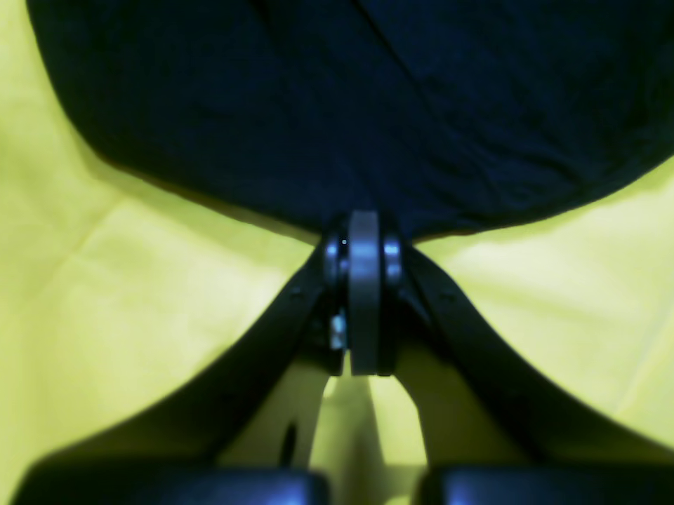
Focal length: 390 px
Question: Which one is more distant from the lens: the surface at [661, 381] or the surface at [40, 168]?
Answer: the surface at [661, 381]

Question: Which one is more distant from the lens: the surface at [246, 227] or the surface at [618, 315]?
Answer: the surface at [618, 315]

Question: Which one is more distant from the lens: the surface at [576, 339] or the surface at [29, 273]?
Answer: the surface at [576, 339]

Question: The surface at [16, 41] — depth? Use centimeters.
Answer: 17.7 cm

